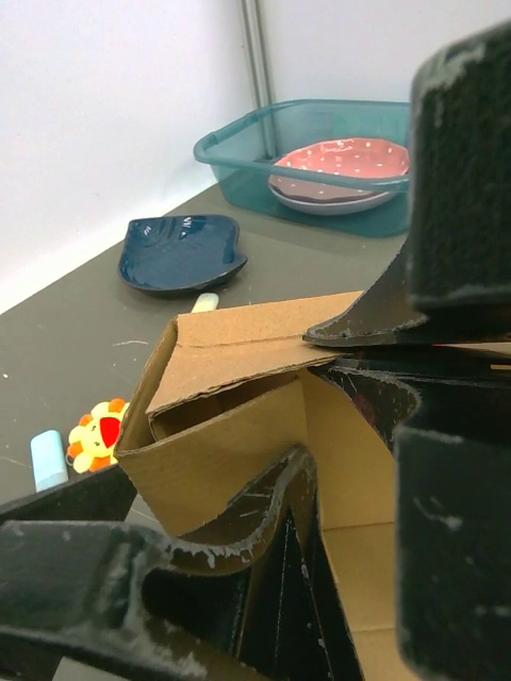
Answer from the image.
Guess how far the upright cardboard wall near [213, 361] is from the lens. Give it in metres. The camera's distance to the upright cardboard wall near [213, 361] comes out to 0.142 m.
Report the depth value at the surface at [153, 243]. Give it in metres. The surface at [153, 243] is at a depth of 0.548 m.
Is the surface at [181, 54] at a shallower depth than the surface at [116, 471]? No.
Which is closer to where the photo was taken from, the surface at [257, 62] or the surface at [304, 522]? Of the two, the surface at [257, 62] and the surface at [304, 522], the one nearest the camera is the surface at [304, 522].
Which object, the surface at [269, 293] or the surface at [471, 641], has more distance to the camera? Of the surface at [269, 293] and the surface at [471, 641], the camera is farther from the surface at [269, 293].
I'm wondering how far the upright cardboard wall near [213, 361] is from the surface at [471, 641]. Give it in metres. The distance of the surface at [471, 641] from the upright cardboard wall near [213, 361] is about 0.118 m.
